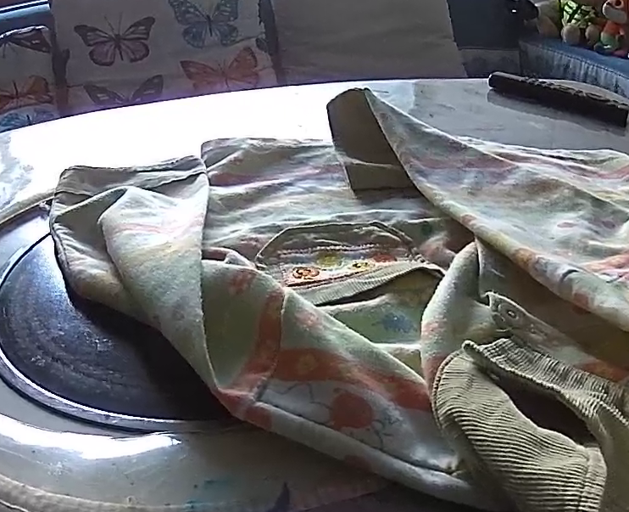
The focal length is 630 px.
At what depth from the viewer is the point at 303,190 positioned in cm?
39.8

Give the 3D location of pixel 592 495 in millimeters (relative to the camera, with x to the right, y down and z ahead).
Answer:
(72, 57, 141)

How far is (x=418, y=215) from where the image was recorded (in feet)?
1.179

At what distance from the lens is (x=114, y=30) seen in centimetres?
164.2

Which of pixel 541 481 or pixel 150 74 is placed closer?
pixel 541 481

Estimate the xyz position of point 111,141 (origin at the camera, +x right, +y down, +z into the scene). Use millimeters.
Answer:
(-164, -100, 500)

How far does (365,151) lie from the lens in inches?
16.92

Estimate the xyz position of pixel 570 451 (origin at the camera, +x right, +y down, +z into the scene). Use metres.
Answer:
(0.072, 0.050, 0.158)

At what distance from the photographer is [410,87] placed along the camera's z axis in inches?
26.09

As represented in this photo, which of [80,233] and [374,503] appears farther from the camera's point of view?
[80,233]

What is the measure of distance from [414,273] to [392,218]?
0.068 meters

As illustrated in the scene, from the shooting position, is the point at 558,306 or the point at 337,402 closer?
the point at 337,402

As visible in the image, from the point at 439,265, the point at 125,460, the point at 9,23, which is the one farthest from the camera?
the point at 9,23

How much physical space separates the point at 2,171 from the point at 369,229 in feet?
0.991

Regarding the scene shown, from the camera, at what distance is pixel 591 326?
0.243 meters

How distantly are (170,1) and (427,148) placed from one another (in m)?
1.510

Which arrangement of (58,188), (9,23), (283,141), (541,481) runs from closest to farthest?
(541,481) → (58,188) → (283,141) → (9,23)

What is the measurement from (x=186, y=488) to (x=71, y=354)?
0.097 meters

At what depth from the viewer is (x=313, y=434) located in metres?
0.196

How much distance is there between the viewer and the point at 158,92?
5.542 feet

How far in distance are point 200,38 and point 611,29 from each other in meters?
1.318

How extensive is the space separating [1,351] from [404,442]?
0.183m

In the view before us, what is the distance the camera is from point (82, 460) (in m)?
0.197
